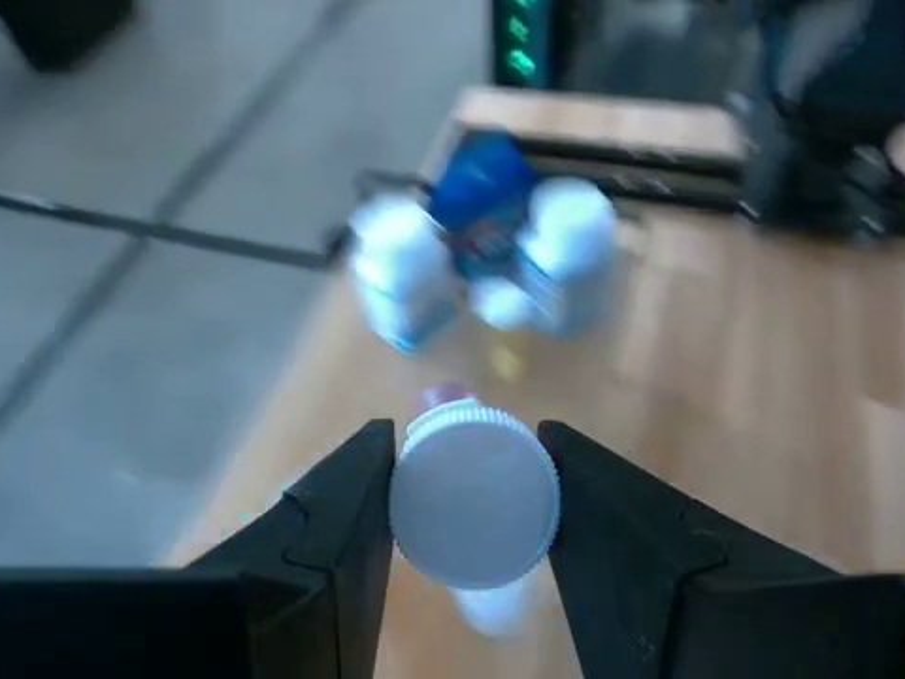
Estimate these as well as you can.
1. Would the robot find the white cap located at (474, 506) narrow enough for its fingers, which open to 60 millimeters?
yep
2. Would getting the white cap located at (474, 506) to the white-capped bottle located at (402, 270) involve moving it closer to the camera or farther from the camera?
farther
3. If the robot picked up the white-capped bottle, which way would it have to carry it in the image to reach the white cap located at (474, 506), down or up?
down
